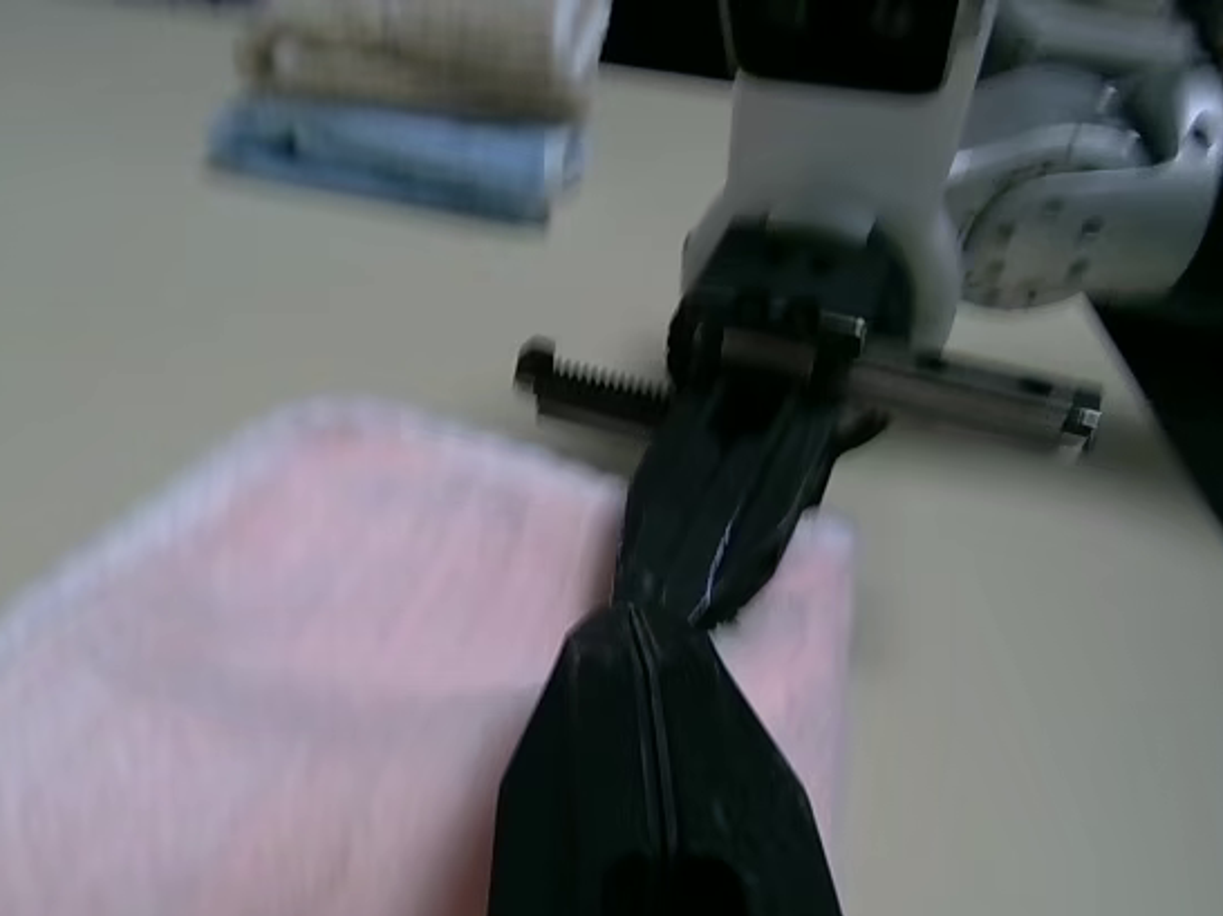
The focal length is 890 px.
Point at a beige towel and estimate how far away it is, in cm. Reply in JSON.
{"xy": [462, 57], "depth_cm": 39.0}
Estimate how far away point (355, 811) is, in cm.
15.6
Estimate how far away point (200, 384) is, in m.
0.287
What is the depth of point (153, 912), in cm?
14.3
